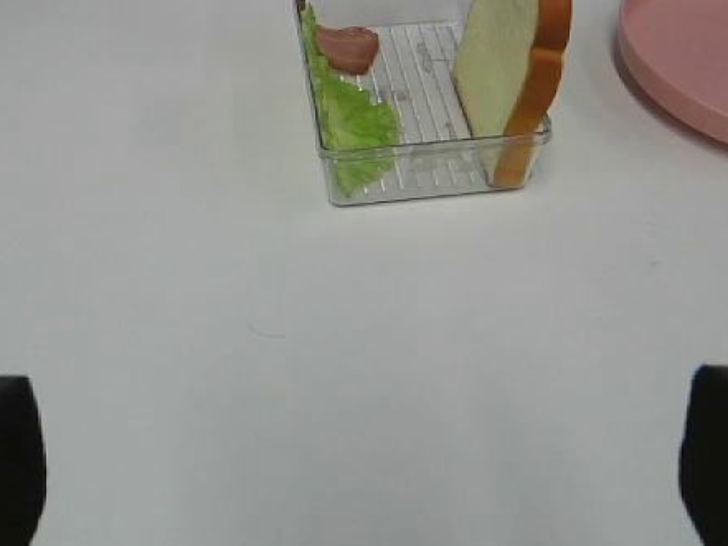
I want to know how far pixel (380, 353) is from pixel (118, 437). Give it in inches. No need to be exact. 5in
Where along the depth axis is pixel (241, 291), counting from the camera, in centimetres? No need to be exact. 44cm
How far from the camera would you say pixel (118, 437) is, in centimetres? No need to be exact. 39cm
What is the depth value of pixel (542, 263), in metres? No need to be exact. 0.46m
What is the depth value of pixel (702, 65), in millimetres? 563mm
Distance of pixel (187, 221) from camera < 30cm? No
